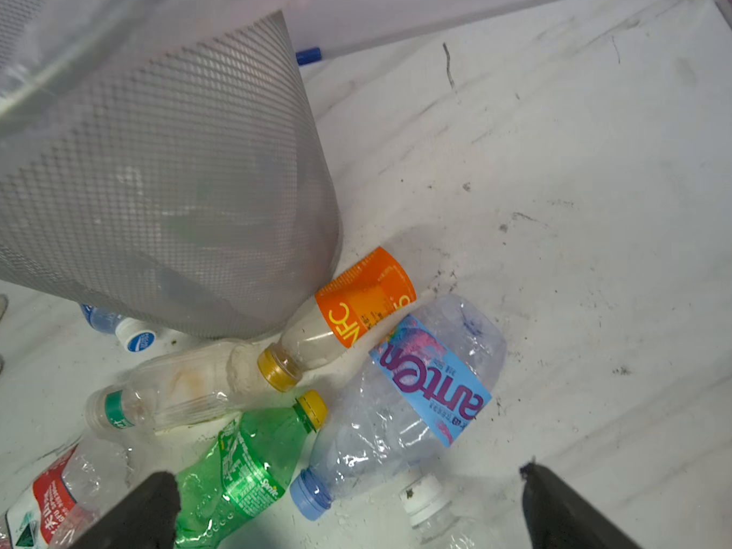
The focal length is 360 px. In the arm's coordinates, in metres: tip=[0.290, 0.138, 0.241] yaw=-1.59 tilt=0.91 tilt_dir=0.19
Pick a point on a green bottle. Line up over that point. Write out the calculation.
Green bottle: pixel (248, 471)
Where the gripper would land: (410, 462)
Gap right in the picture ≈ -0.119 m
Gap up in the picture ≈ -0.005 m
Picture right, in the arm's axes = (cos(yaw), sin(yaw)) = (cos(-1.59), sin(-1.59)) = (-0.019, -1.000)
Picture up, in the arm's axes = (-sin(yaw), cos(yaw)) = (1.000, -0.019)
Move = gap right * picture right + gap up * picture up = -0.119 * (-0.019, -1.000) + (-0.005) * (1.000, -0.019) = (-0.003, 0.119) m
New position = tip + move = (0.290, 0.138) + (-0.003, 0.119) = (0.287, 0.257) m
Distance to move = sqrt((-0.003)^2 + 0.119^2) = 0.119 m
Lined up already (within 0.02 m)? 0.119 >= 0.02, so no
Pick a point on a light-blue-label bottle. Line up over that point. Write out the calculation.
Light-blue-label bottle: pixel (427, 380)
Where the gripper would land: (410, 462)
Gap right in the picture ≈ 0.018 m
Gap up in the picture ≈ 0.050 m
Picture right, in the arm's axes = (cos(yaw), sin(yaw)) = (cos(-1.59), sin(-1.59)) = (-0.019, -1.000)
Picture up, in the arm's axes = (-sin(yaw), cos(yaw)) = (1.000, -0.019)
Move = gap right * picture right + gap up * picture up = 0.018 * (-0.019, -1.000) + 0.050 * (1.000, -0.019) = (0.050, -0.019) m
New position = tip + move = (0.290, 0.138) + (0.050, -0.019) = (0.340, 0.119) m
Distance to move = sqrt(0.050^2 + (-0.019)^2) = 0.053 m
Lined up already (within 0.02 m)? 0.053 >= 0.02, so no
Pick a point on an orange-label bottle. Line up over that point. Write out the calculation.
Orange-label bottle: pixel (354, 307)
Where the gripper would land: (410, 462)
Gap right in the picture ≈ -0.034 m
Gap up in the picture ≈ 0.106 m
Picture right, in the arm's axes = (cos(yaw), sin(yaw)) = (cos(-1.59), sin(-1.59)) = (-0.019, -1.000)
Picture up, in the arm's axes = (-sin(yaw), cos(yaw)) = (1.000, -0.019)
Move = gap right * picture right + gap up * picture up = -0.034 * (-0.019, -1.000) + 0.106 * (1.000, -0.019) = (0.107, 0.032) m
New position = tip + move = (0.290, 0.138) + (0.107, 0.032) = (0.397, 0.170) m
Distance to move = sqrt(0.107^2 + 0.032^2) = 0.112 m
Lined up already (within 0.02 m)? 0.112 >= 0.02, so no
